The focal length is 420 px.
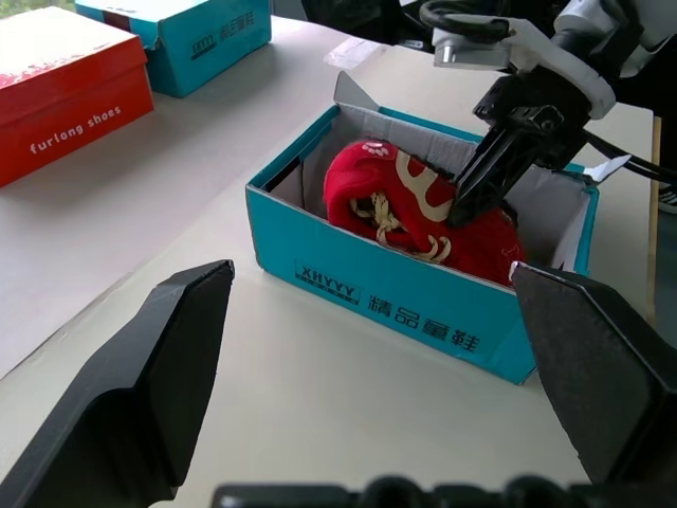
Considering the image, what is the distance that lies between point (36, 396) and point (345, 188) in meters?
0.235

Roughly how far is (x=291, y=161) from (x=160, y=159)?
0.198 metres

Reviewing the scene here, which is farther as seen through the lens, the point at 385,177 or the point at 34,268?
the point at 34,268

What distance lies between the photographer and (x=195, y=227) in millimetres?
368

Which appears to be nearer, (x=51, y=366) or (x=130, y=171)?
(x=51, y=366)

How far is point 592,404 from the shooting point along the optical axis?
0.234 feet

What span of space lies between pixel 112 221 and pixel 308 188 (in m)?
0.180

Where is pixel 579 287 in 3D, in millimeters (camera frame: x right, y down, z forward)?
(45, 6, 76)

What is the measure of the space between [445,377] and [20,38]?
523 millimetres

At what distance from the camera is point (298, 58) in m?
0.611

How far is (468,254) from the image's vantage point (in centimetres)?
28.1

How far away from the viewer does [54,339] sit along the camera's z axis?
28.8 centimetres

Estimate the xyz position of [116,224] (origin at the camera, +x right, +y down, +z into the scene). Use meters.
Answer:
(-0.194, -0.028, 0.368)

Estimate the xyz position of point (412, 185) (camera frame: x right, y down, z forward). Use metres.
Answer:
(0.049, -0.046, 0.271)

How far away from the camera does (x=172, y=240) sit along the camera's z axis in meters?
0.356

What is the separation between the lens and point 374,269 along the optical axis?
0.265 metres

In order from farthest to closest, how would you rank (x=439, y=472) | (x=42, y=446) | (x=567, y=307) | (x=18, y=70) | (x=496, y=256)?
(x=18, y=70) → (x=496, y=256) → (x=439, y=472) → (x=567, y=307) → (x=42, y=446)

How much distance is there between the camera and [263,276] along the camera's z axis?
331 mm

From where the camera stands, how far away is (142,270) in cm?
33.3

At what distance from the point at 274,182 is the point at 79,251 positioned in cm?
18.1

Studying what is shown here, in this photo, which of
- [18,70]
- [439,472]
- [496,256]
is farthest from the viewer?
[18,70]

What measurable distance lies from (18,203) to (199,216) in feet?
0.562

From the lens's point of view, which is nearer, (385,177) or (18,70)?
(385,177)
